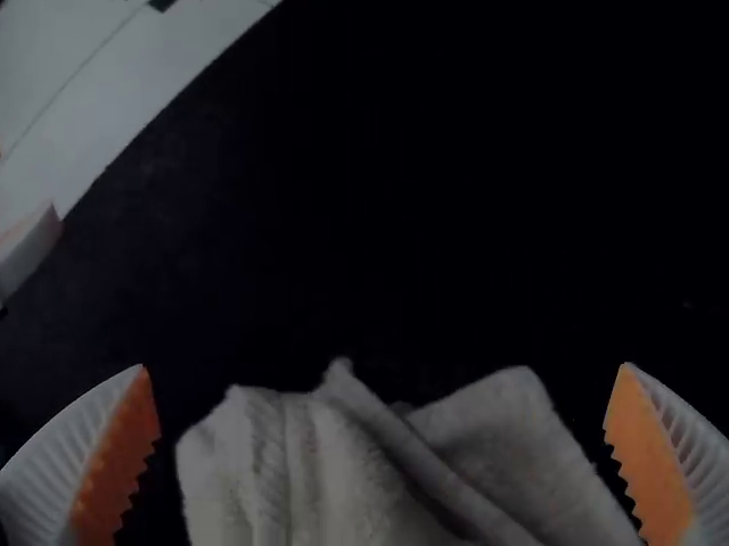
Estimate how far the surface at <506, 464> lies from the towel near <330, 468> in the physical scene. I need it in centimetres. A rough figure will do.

6 centimetres

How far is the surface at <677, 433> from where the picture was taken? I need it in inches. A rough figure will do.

4 inches

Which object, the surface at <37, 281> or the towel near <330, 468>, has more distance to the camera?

the surface at <37, 281>

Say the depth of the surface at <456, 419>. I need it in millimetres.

209 millimetres

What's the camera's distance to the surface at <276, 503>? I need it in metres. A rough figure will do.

0.19 metres

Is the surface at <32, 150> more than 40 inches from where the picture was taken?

nope

